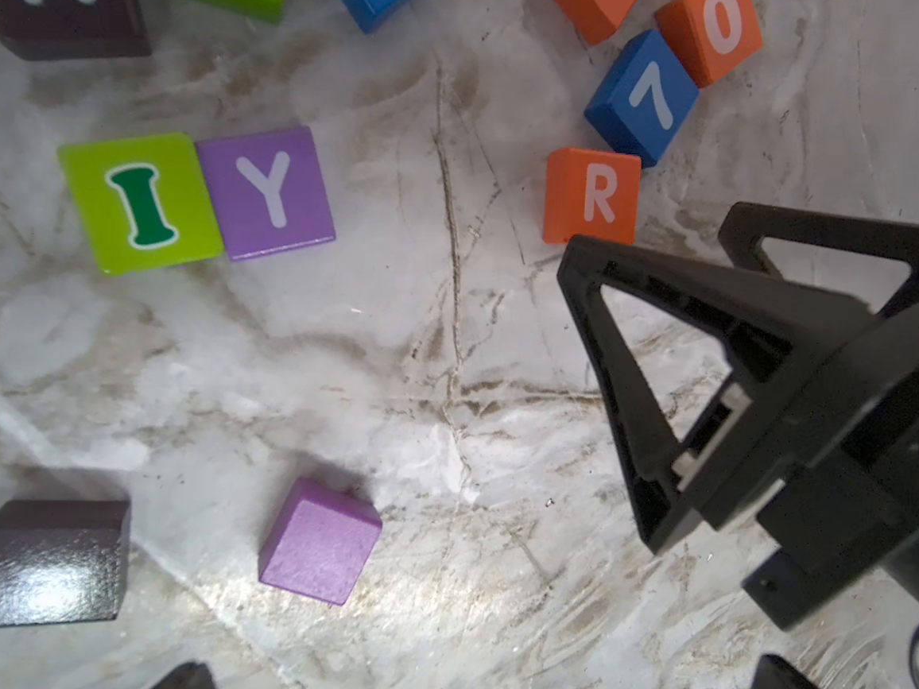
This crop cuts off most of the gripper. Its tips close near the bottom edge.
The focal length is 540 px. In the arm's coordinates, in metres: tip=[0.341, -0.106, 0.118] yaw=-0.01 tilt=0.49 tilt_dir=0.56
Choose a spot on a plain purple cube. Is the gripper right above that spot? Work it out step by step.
Plain purple cube: at (325, 532)
Spot straight below the gripper: (361, 476)
Gap right in the image ≈ -0.015 m
Gap up in the image ≈ -0.010 m
Image right, in the arm's axes = (cos(yaw), sin(yaw)) = (cos(-0.01), sin(-0.01)) = (1.000, -0.010)
Image up, in the arm's axes = (-sin(yaw), cos(yaw)) = (0.010, 1.000)
Move = gap right · image right + gap up · image up = -0.015 · (1.000, -0.010) + (-0.010) · (0.010, 1.000) = (-0.015, -0.010) m
Target = tip + move = (0.341, -0.106) + (-0.015, -0.010) = (0.326, -0.116) m
Length of the move = √((-0.015)² + (-0.010)²) = 0.018 m
Lined up (within 0.02 m)? 0.018 < 0.02, so yes
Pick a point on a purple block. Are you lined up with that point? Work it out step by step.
Purple block: at (261, 171)
Spot straight below the gripper: (361, 476)
Gap right in the image ≈ -0.026 m
Gap up in the image ≈ 0.092 m
Image right, in the arm's axes = (cos(yaw), sin(yaw)) = (cos(-0.01), sin(-0.01)) = (1.000, -0.010)
Image up, in the arm's axes = (-sin(yaw), cos(yaw)) = (0.010, 1.000)
Move = gap right · image right + gap up · image up = -0.026 · (1.000, -0.010) + 0.092 · (0.010, 1.000) = (-0.025, 0.092) m
Target = tip + move = (0.341, -0.106) + (-0.025, 0.092) = (0.316, -0.014) m
Length of the move = √((-0.025)² + 0.092²) = 0.095 m
Lined up (within 0.02 m)? 0.095 ≥ 0.02, so no
